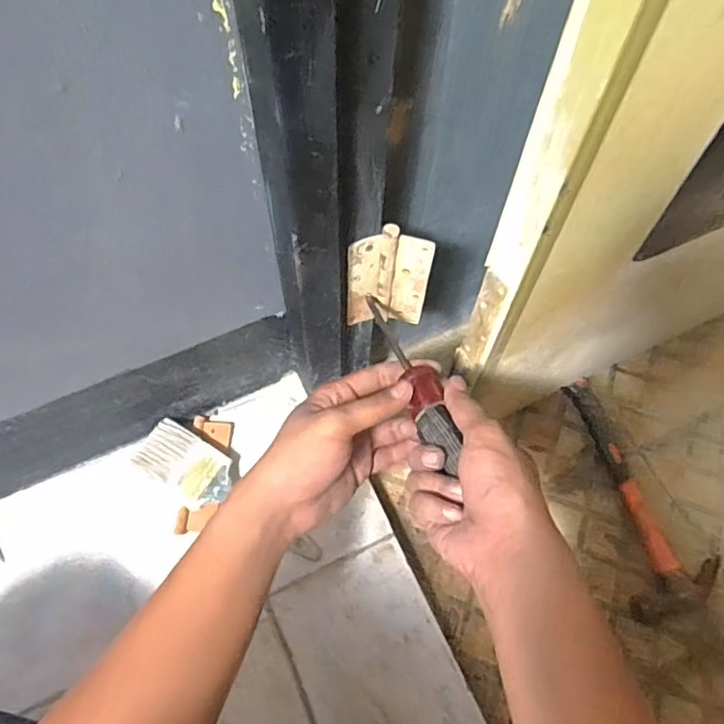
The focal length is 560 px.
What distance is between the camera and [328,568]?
55.5 centimetres

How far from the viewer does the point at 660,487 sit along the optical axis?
2.080ft

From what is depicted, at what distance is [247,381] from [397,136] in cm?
32.0

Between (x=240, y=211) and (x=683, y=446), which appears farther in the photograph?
(x=683, y=446)

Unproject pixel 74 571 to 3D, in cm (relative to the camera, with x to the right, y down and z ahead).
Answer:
(-28.3, 20.6, 54.9)

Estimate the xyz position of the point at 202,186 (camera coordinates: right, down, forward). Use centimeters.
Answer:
(-10.2, -11.2, 35.7)

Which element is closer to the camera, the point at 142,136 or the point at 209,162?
the point at 142,136

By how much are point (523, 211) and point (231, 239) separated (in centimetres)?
20.7

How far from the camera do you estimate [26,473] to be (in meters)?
0.570

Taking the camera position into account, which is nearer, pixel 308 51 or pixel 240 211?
pixel 308 51

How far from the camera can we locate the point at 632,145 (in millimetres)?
317

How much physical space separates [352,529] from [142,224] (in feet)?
1.191

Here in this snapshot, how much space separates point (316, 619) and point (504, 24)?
0.512 metres

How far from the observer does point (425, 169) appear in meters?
0.440

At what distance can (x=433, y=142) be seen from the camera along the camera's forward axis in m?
0.421

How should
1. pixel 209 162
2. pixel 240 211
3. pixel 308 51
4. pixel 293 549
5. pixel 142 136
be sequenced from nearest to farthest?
pixel 308 51, pixel 142 136, pixel 209 162, pixel 240 211, pixel 293 549

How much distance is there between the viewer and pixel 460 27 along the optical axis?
342mm

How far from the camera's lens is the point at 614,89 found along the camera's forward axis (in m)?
0.270

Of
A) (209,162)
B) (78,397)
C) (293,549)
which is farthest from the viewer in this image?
(293,549)

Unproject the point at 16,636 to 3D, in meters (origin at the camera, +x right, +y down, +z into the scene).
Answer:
(-0.324, 0.258, 0.524)

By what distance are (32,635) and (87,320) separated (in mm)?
325

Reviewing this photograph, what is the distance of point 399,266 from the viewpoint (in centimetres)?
46.2

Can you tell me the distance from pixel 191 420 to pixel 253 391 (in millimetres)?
75
